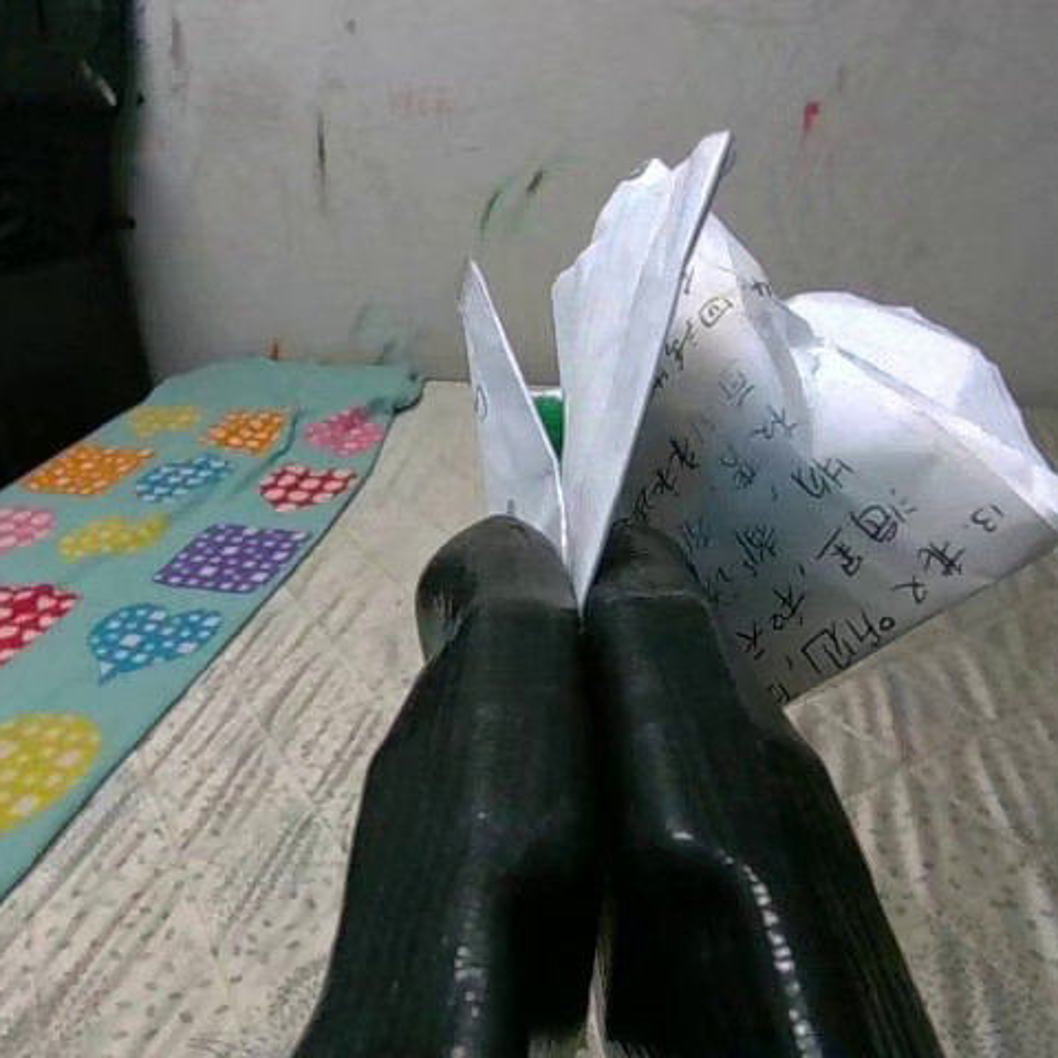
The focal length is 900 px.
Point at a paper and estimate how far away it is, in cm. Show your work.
Pixel: (834, 457)
Edge pixels: (556, 285), (940, 612)
Span in pixels = √((940 − 556)² + (612 − 285)²) = 504 px
Physical span ≈ 6.2 cm
Distance = focal length × physical span ÷ span in pixels = 900 × 6.2 ÷ 504 = 11.1 cm
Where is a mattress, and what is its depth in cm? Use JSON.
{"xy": [1006, 750], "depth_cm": 65.1}
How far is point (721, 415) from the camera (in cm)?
11.2
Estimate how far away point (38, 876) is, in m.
0.60
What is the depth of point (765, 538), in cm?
11.0
